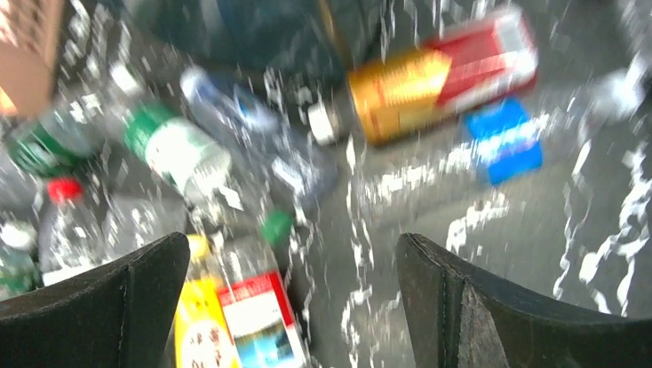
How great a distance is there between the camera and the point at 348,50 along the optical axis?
36.1 cm

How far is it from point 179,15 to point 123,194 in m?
0.212

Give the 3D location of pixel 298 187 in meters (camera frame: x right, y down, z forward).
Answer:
(-0.025, 0.003, 0.335)

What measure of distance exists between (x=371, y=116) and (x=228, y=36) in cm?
18.7

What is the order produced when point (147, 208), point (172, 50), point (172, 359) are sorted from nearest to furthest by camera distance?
point (147, 208), point (172, 359), point (172, 50)

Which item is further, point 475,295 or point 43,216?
point 43,216

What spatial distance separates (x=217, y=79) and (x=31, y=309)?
34.5cm

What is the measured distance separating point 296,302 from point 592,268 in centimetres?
26.2

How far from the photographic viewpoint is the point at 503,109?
29.3cm

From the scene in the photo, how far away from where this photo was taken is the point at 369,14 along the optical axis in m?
0.344

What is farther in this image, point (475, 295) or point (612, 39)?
point (612, 39)

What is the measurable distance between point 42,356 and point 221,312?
30.4 cm

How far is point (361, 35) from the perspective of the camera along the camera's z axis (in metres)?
0.352

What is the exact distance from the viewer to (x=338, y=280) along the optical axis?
14.64 inches

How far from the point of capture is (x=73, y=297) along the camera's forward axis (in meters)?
0.079

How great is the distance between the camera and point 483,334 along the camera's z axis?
77mm

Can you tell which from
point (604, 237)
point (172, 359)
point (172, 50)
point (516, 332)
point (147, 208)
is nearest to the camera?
point (516, 332)

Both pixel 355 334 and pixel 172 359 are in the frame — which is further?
pixel 172 359

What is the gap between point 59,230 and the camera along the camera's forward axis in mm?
399

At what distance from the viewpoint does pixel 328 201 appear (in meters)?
0.381

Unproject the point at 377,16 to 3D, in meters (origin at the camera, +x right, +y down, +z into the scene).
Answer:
(0.047, -0.154, 0.360)

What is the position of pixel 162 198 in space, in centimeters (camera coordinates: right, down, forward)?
(-18.7, 1.6, 43.0)

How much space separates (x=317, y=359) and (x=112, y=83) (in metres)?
0.361
